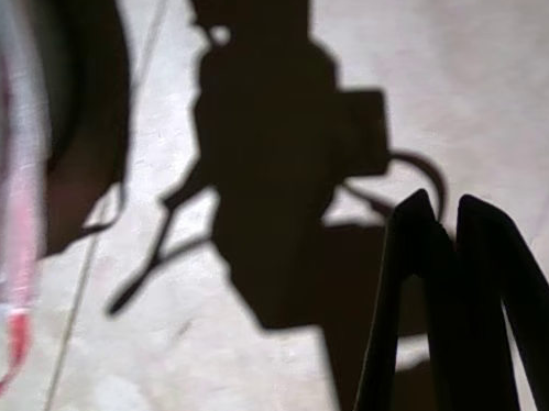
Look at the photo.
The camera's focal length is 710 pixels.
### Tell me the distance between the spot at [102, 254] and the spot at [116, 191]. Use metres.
The spot at [102, 254] and the spot at [116, 191] sit about 0.04 meters from each other.

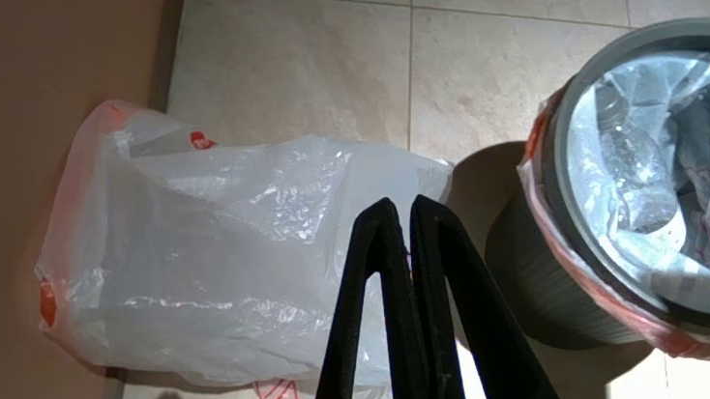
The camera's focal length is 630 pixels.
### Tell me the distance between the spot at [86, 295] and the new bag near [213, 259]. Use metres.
The spot at [86, 295] and the new bag near [213, 259] sit about 0.09 meters from each other.

